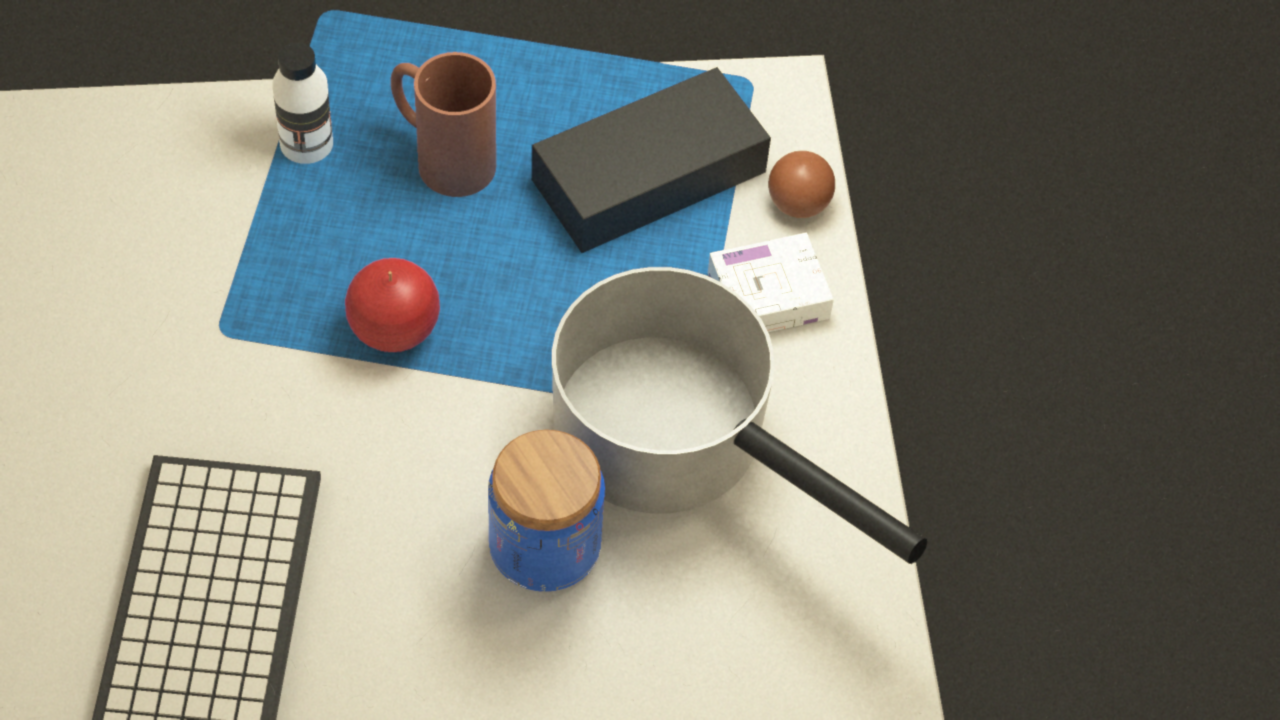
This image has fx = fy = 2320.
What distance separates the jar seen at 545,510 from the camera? 167 centimetres
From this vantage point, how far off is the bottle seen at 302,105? 190 centimetres
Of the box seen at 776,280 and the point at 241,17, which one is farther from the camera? The point at 241,17
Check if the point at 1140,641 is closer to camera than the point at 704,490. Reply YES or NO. NO
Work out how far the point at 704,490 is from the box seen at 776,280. 21 centimetres
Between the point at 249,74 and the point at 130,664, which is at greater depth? The point at 249,74
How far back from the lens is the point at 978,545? 252 centimetres
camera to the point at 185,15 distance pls 288 centimetres
